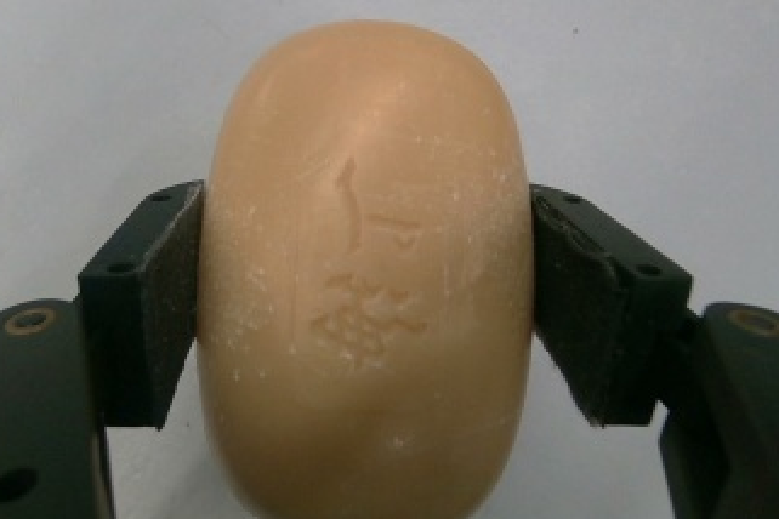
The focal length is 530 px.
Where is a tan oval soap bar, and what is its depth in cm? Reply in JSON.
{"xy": [365, 258], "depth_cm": 8.0}
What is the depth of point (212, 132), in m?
0.152
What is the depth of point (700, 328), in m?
0.070
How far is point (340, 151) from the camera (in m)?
0.083
